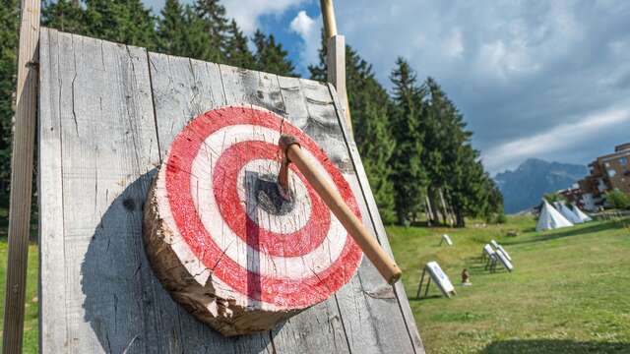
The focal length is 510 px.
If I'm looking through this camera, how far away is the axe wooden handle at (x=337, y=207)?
The camera is 107 centimetres from the axe wooden handle at (x=337, y=207).
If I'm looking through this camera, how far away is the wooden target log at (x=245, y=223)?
The camera is 114 centimetres from the wooden target log at (x=245, y=223).
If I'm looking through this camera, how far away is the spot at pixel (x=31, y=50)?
The camera is 123 centimetres from the spot at pixel (x=31, y=50).
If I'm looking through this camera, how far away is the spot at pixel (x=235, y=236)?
The camera is 110 centimetres from the spot at pixel (x=235, y=236).
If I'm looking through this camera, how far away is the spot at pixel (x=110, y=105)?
The camera is 124 centimetres from the spot at pixel (x=110, y=105).
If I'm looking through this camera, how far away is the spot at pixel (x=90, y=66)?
The camera is 126 centimetres from the spot at pixel (x=90, y=66).
